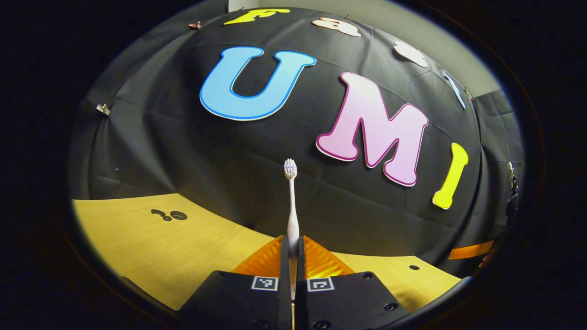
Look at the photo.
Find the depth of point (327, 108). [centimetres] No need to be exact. 37 cm
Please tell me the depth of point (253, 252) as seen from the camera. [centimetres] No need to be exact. 31 cm
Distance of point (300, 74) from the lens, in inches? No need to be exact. 15 in
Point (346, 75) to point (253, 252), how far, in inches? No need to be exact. 24 in
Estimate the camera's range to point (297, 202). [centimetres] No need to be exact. 39 cm
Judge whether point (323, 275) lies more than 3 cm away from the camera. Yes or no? yes
